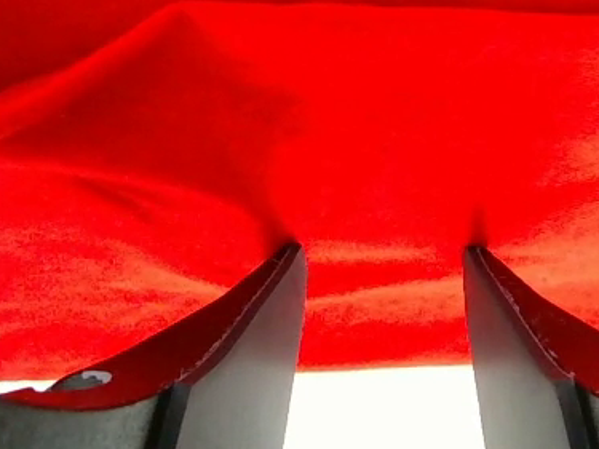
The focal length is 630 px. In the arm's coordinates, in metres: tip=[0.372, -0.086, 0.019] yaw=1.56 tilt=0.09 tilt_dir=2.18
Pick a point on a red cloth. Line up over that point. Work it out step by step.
Red cloth: at (82, 179)
Where the gripper would land: (382, 257)
Gap right in the image ≈ -0.060 m
Gap up in the image ≈ 0.029 m
Image right, in the arm's axes = (cos(yaw), sin(yaw)) = (cos(1.56), sin(1.56)) = (0.011, 1.000)
Image up, in the arm's axes = (-sin(yaw), cos(yaw)) = (-1.000, 0.011)
Move = gap right × image right + gap up × image up = -0.060 × (0.011, 1.000) + 0.029 × (-1.000, 0.011) = (-0.030, -0.060) m
Target = tip + move = (0.372, -0.086) + (-0.030, -0.060) = (0.342, -0.146) m
Length of the move = √((-0.030)² + (-0.060)²) = 0.067 m
Lined up before the move (within 0.02 m)? 0.067 ≥ 0.02, so no
